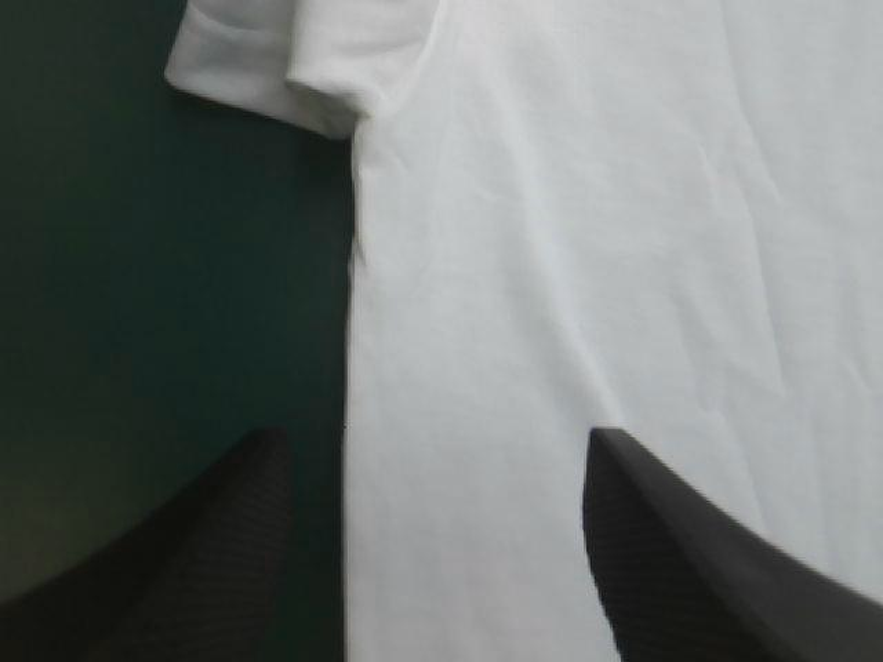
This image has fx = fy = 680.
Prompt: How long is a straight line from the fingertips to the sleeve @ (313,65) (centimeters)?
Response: 12.1

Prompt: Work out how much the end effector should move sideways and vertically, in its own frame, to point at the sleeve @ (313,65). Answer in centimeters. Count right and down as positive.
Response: (-3.4, -6.5)

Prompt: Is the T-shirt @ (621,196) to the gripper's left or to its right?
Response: right

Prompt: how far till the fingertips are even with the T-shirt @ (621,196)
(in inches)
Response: 4.2

